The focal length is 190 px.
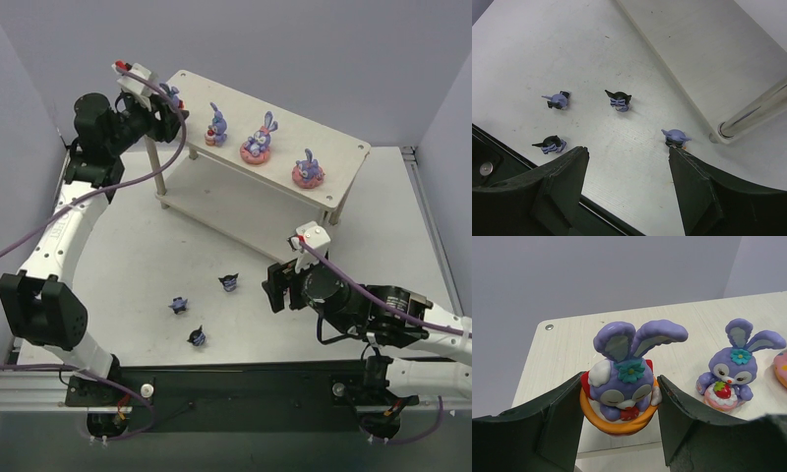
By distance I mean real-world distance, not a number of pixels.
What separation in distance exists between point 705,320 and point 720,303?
0.050 meters

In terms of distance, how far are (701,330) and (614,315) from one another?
0.127 m

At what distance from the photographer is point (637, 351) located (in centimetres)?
9.4

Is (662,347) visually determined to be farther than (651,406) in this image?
Yes

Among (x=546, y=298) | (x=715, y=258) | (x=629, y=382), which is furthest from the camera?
(x=715, y=258)

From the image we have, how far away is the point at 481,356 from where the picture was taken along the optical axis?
0.420 m

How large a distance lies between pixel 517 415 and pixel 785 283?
86.2 centimetres

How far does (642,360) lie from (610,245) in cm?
38.2

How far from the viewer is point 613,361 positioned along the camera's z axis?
97 mm

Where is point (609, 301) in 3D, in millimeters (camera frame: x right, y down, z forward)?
(-47, -136, 485)

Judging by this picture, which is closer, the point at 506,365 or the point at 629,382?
the point at 629,382

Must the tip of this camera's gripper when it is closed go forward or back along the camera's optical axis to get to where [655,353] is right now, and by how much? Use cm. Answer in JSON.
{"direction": "forward", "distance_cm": 8.4}

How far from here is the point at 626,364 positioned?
0.316 feet

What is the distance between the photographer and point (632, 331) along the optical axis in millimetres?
78

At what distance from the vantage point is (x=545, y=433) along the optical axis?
0.075 meters

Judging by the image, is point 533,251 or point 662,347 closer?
point 662,347

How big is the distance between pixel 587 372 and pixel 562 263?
335mm

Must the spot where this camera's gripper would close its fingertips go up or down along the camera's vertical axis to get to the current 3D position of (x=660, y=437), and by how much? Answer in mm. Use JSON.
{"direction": "down", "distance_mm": 54}

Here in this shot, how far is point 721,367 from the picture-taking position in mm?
159

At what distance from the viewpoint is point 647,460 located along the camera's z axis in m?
0.412

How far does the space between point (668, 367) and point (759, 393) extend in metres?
0.092

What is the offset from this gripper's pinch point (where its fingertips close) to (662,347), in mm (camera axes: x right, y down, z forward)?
(47, -28, 91)

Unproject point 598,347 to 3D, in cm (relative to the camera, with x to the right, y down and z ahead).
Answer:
(-1.2, -0.3, 7.6)

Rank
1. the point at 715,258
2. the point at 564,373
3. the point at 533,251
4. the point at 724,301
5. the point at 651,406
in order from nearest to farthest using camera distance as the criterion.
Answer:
1. the point at 651,406
2. the point at 564,373
3. the point at 724,301
4. the point at 533,251
5. the point at 715,258

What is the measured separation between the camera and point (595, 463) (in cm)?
41.3

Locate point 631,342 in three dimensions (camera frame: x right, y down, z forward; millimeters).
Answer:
(1, -6, 85)

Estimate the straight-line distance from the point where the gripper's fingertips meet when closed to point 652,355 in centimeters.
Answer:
9.1
